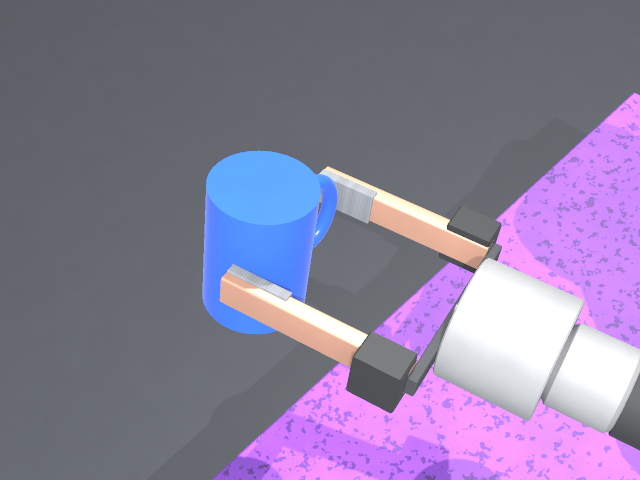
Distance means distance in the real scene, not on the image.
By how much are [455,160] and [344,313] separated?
379 mm

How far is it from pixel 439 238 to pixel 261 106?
4.286 ft

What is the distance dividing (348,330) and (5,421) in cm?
114.0

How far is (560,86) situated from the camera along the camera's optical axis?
69.39 inches

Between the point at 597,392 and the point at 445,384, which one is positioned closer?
the point at 597,392

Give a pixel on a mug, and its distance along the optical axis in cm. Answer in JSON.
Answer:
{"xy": [262, 226], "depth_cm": 49.8}

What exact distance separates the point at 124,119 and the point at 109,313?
0.470m

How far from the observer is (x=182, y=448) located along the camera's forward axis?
1.409 m

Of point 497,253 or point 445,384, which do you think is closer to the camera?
point 497,253

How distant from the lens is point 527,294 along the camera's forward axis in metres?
0.492

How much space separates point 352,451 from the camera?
0.653 m

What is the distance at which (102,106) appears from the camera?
1.895 metres

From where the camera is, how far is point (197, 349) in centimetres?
151.2

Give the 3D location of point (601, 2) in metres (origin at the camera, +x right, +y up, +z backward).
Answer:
(0.582, 0.491, -1.889)

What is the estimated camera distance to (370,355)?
47.8cm

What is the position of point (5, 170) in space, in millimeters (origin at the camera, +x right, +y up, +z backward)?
(-626, 138, -1819)

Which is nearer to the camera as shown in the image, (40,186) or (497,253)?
(497,253)

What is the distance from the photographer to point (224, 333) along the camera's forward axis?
1524 millimetres
